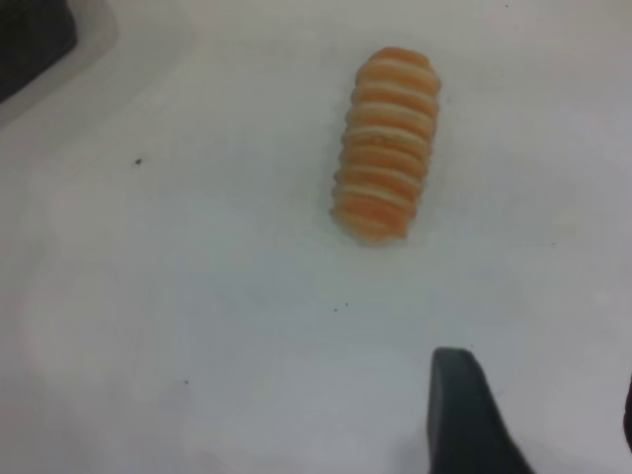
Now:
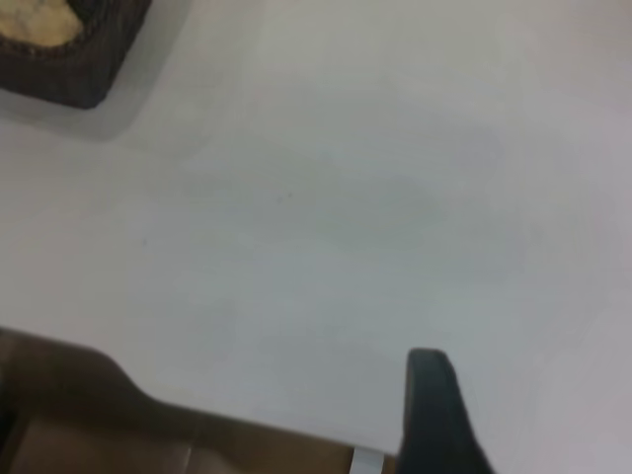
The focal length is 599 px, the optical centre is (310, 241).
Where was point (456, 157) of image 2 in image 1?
[544, 229]
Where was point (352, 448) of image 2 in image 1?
out of view
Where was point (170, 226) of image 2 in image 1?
[215, 358]
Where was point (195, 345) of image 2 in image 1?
out of view
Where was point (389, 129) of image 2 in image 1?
[457, 205]
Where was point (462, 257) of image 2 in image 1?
[566, 360]
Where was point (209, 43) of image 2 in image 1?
[238, 129]
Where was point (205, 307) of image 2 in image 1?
[264, 455]
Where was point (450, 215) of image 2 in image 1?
[545, 306]
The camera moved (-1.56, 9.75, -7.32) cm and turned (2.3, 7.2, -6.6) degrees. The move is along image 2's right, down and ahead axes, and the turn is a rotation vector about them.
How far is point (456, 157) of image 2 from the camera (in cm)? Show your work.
Same point in image 1: (544, 229)
Lens distortion: small
Corrected for the turn = (544, 229) rotated by (-2.3, -7.2, 6.6) degrees = (460, 275)
Shift in y = 275 - 157 = 118 px
Pixels from centre = 275 - 241 = 34 px
Depth = (focal length * move down - pixels from centre * move ahead) / shift = (599 * 9.75 - 34 * (-7.32)) / 118 = (5840.25 - (-248.88)) / 118 = 6089.13 / 118 = 51.6 cm
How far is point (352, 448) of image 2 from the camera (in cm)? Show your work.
Same point in image 1: out of view, so can't triangulate
Estimated depth ~ 42.4 cm
